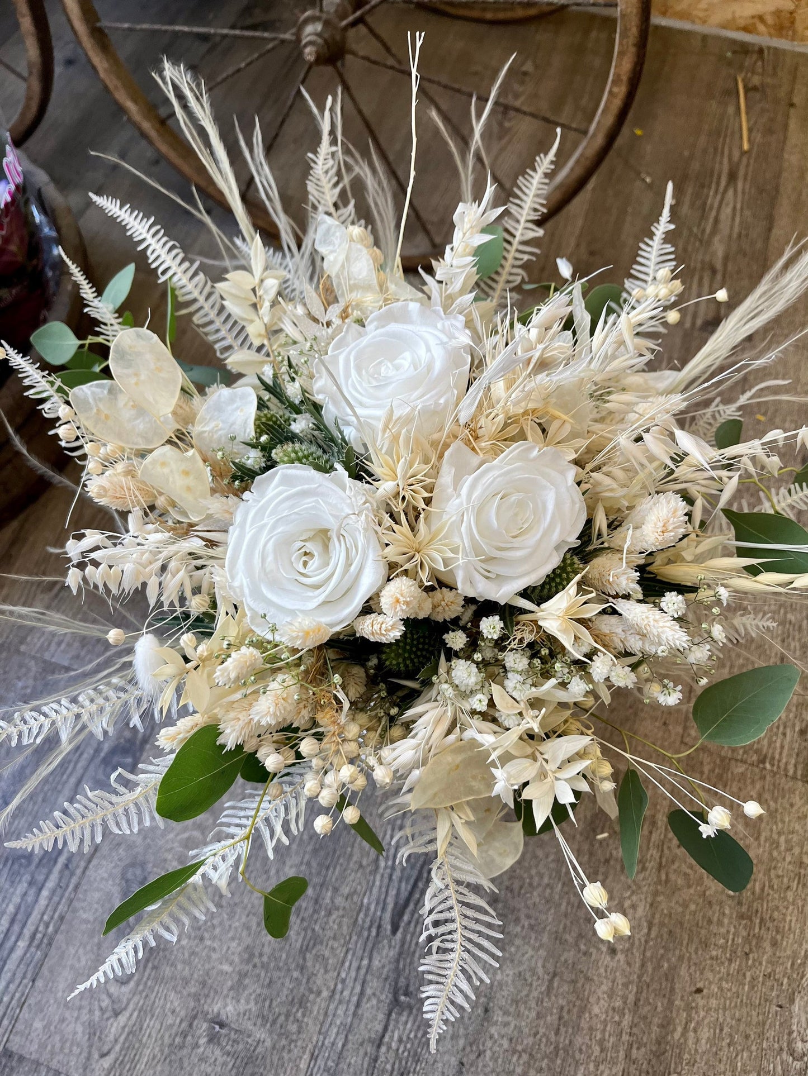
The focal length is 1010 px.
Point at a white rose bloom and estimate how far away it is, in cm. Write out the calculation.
Position in the image: (505, 517)
Edge pixels: (467, 594), (544, 450)
Span in the image = √((544 - 467)² + (594 - 450)²) = 163 px
Physical span ≈ 6.5 cm
Depth = focal length · physical span / span in the image = 1010 · 6.5 / 163 = 40.3 cm
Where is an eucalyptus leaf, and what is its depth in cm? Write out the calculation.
Position in the image: (745, 704)
Edge pixels: (698, 729), (798, 672)
Span in the image = √((798 - 698)² + (729 - 672)²) = 115 px
Physical span ≈ 4.9 cm
Depth = focal length · physical span / span in the image = 1010 · 4.9 / 115 = 43.0 cm
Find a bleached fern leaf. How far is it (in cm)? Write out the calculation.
Position in the image: (454, 932)
Edge pixels: (434, 1050), (452, 837)
Span in the image = √((452 - 434)² + (1050 - 837)²) = 214 px
Physical span ≈ 9.7 cm
Depth = focal length · physical span / span in the image = 1010 · 9.7 / 214 = 45.8 cm
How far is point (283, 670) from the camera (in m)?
0.44
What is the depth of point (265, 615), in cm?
41.0
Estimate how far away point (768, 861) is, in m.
0.62
